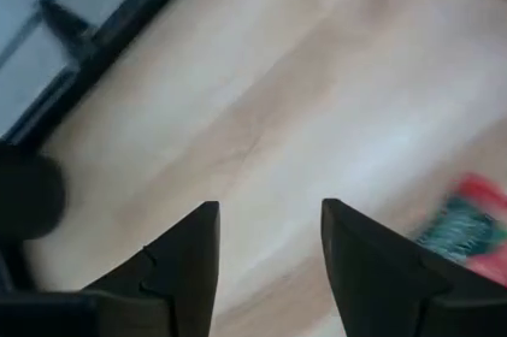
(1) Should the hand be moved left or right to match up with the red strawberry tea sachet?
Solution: Right!
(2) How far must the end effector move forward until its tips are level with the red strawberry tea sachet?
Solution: 2.2 inches in the pointing direction.
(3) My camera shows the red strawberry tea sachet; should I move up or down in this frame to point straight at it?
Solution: It has to go down to point at the red strawberry tea sachet.
